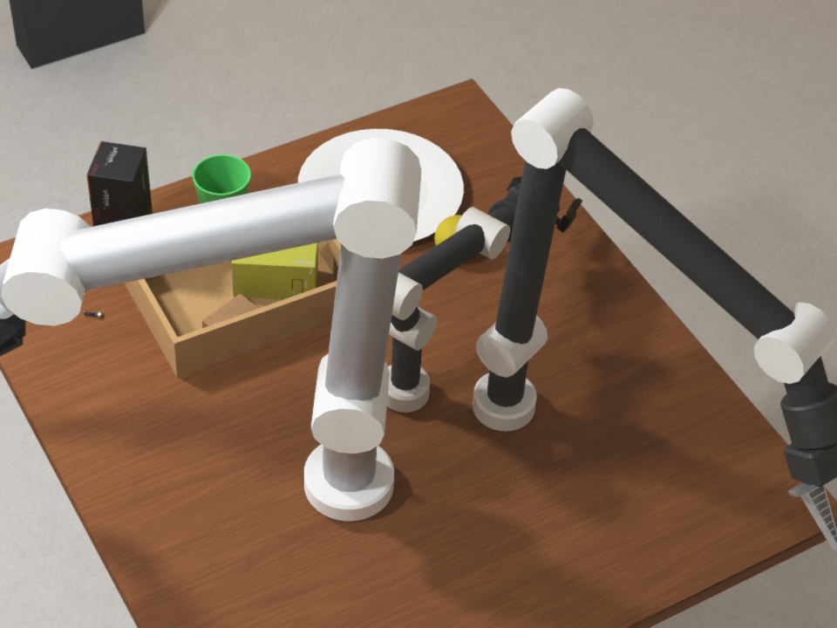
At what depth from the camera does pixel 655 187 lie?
13.824ft

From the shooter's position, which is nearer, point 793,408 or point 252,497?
point 793,408

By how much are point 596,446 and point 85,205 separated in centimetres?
190.0

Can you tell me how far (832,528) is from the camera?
2.224m

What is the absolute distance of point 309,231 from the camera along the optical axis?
205.0cm

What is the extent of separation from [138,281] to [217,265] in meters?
0.161

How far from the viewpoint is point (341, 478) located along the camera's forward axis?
94.93 inches

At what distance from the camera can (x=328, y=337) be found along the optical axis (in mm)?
2659

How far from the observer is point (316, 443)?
252.9 cm

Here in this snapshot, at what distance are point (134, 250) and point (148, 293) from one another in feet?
1.742

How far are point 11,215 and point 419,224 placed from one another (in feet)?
5.119

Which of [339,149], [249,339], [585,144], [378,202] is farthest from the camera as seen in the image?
[339,149]

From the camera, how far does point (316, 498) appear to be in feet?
7.967

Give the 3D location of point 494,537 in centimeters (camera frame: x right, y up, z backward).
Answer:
(10.3, -30.3, -243.6)

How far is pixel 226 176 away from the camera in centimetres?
280.5

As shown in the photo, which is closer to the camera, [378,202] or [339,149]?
[378,202]

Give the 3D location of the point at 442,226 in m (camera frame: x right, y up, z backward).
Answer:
(0.037, 0.133, -2.742)

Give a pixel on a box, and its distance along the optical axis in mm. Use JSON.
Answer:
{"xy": [276, 273], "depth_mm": 2659}
